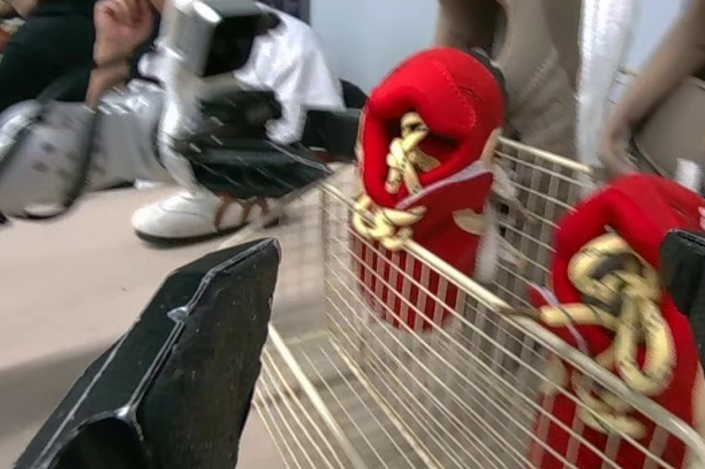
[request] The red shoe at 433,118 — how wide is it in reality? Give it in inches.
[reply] About 2.3 inches, judging by the image.
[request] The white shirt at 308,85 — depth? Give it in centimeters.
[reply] The depth is 92.0 centimeters.
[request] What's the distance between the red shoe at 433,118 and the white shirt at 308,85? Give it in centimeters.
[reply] 74.5 centimeters
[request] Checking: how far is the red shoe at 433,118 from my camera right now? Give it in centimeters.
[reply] Roughly 22.6 centimeters from the viewpoint.
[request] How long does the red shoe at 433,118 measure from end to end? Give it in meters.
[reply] Best guess, 0.138 meters.
